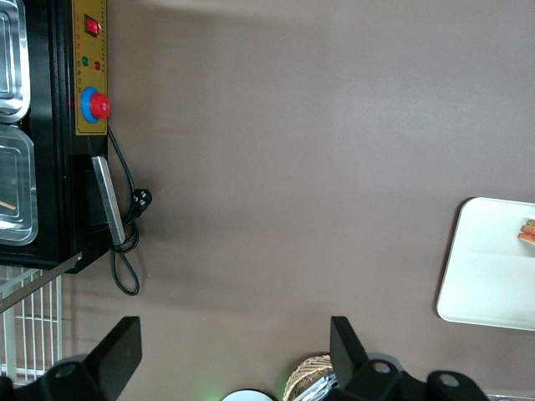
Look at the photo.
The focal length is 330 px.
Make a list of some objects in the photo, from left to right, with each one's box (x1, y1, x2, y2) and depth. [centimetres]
- white wire rack: [0, 266, 63, 385]; 68.0 cm
- clear plastic container: [0, 124, 38, 246]; 46.7 cm
- black machine: [0, 0, 110, 272]; 45.5 cm
- wicker basket: [283, 355, 333, 401]; 64.1 cm
- white rectangular tray: [437, 198, 535, 330]; 62.9 cm

